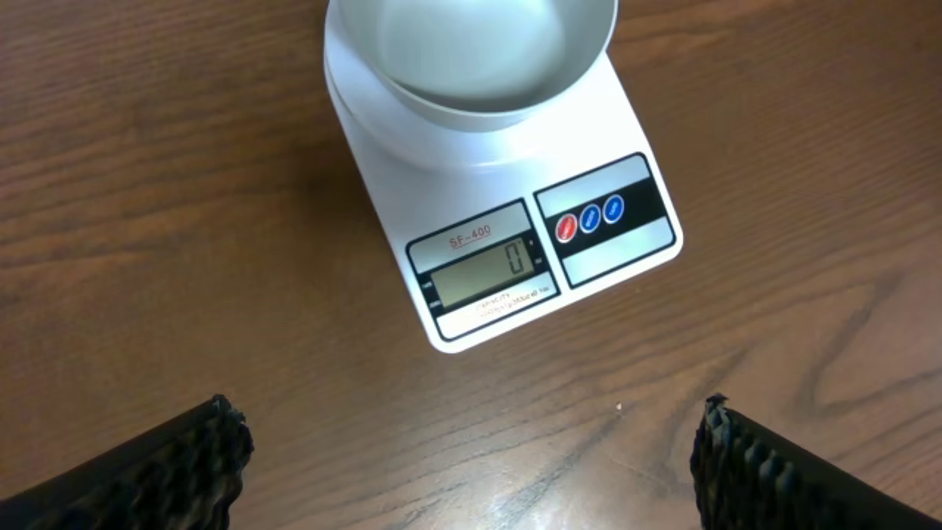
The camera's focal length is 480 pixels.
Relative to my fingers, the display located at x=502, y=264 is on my right.
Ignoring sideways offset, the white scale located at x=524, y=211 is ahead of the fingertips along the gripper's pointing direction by 16.9 cm.
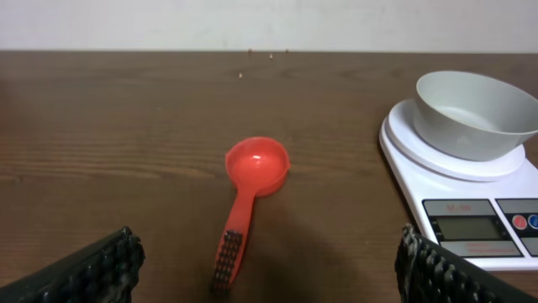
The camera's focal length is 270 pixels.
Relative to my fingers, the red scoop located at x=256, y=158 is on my left.
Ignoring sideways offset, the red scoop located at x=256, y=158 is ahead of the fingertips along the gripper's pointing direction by 20.4 cm.
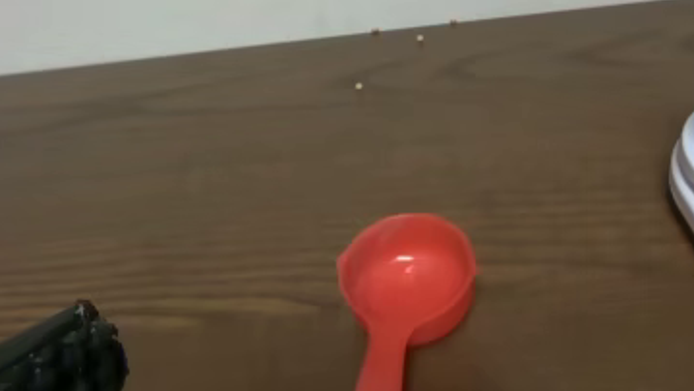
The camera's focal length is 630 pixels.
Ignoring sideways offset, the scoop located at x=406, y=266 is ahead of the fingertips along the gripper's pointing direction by 18.9 cm.
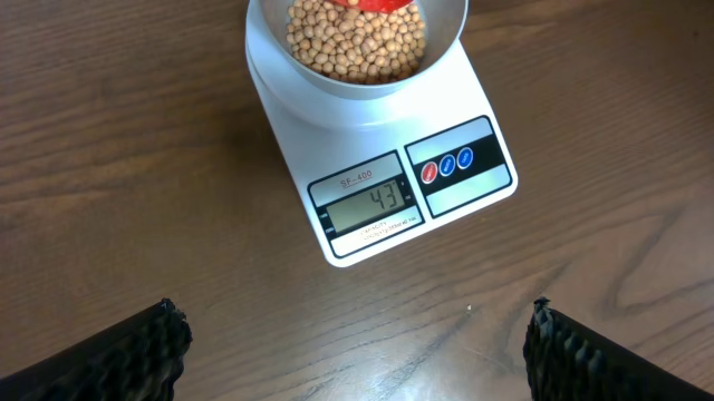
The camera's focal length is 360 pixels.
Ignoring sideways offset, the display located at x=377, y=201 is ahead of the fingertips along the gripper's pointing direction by 15.5 cm.
